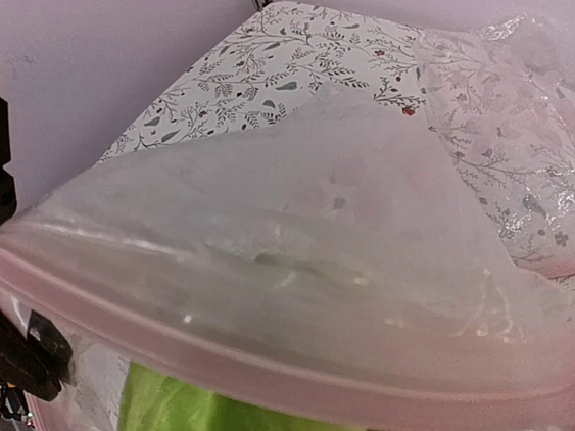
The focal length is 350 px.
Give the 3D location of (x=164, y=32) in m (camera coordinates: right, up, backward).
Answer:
(-0.227, 0.336, -0.553)

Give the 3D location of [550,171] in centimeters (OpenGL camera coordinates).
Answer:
(28.7, 5.0, -30.3)

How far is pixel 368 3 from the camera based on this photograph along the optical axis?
0.509 meters

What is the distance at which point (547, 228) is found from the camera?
27.9 cm

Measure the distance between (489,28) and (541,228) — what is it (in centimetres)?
27.1

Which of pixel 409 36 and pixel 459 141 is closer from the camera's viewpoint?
pixel 459 141

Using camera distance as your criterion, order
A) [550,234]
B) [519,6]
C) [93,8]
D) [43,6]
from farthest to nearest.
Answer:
[93,8] → [43,6] → [519,6] → [550,234]

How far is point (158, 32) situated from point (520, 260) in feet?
2.123

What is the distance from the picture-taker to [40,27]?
382 mm

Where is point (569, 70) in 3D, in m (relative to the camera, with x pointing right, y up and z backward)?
(0.372, 0.196, -0.329)

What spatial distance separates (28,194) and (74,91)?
0.625ft

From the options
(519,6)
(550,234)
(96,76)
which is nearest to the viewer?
(550,234)

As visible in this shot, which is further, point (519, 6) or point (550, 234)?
point (519, 6)

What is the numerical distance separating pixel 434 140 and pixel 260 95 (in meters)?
0.248

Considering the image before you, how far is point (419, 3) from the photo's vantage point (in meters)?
0.442

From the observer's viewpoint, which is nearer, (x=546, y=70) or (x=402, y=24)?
(x=546, y=70)

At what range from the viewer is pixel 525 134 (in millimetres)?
332

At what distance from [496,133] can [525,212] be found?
10.5 cm

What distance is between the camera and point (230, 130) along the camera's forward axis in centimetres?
45.6

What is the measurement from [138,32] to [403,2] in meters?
0.448

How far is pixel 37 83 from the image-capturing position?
1.387 feet

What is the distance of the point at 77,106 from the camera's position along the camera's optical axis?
0.496 meters

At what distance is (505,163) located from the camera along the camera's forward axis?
0.324 m
